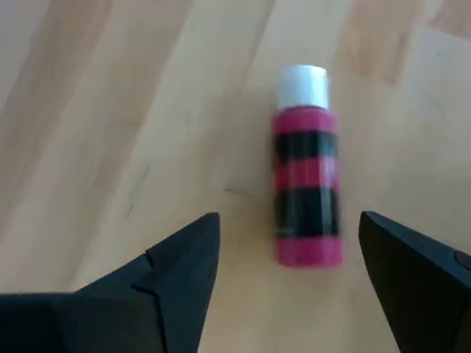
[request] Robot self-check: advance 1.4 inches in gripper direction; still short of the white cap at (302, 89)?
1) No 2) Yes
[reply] 2)
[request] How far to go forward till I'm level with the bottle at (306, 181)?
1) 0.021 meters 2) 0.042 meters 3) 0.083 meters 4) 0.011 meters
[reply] 2)
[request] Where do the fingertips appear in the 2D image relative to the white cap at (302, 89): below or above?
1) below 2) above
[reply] 1)
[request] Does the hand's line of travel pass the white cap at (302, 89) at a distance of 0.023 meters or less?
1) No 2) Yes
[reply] 1)
